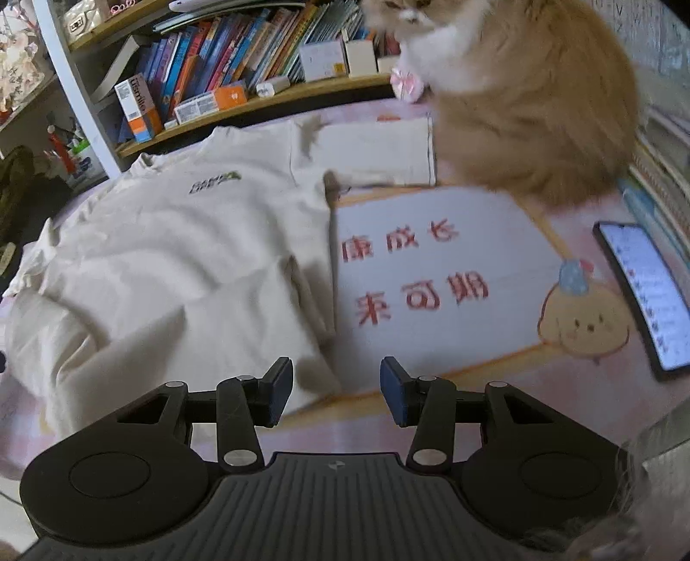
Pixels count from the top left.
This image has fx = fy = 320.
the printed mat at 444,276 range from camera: 9.3 in.
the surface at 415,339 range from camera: 8.2 in.
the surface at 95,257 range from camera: 13.9 in.
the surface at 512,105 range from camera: 9.7 in.
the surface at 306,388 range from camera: 7.0 in.
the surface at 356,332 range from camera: 8.6 in.
